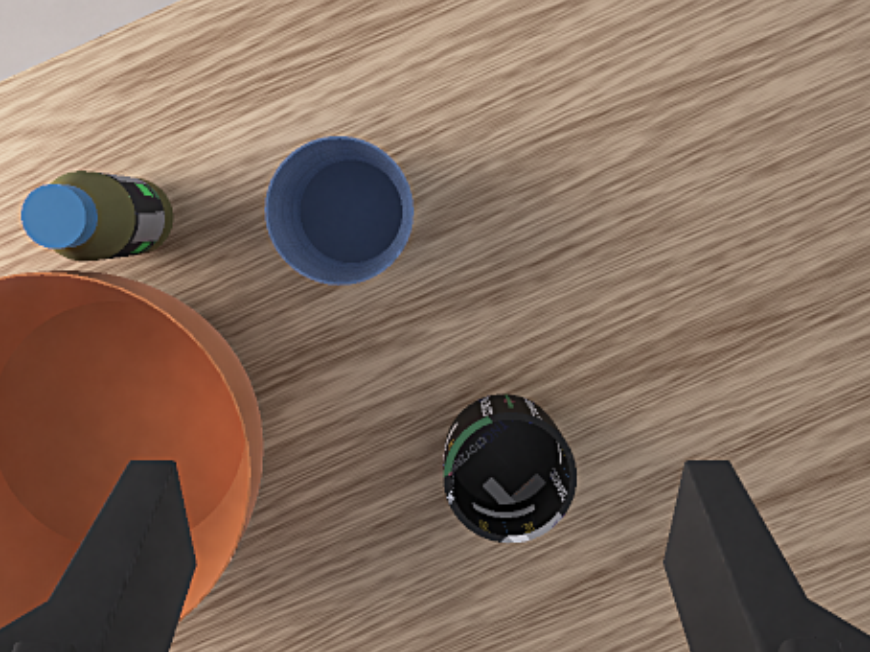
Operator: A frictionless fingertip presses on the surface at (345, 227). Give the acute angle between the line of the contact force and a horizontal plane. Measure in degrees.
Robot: 90°.
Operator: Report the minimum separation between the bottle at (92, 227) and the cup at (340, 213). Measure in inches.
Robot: 3in.
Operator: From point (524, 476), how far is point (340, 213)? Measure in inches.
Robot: 8in.
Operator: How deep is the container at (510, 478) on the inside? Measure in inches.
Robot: 2in.
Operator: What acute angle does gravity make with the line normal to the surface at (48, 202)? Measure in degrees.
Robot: 0°.
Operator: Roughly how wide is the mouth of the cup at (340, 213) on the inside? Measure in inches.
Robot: 3in.
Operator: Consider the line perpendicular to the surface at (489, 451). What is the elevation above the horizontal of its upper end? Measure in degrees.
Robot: 90°.
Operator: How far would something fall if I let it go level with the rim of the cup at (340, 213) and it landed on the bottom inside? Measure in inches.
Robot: 2in.
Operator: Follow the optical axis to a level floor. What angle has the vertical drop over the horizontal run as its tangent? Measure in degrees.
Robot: 82°.
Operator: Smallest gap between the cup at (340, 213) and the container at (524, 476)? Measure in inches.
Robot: 4in.
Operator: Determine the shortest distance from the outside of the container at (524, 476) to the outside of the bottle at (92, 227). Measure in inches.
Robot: 8in.
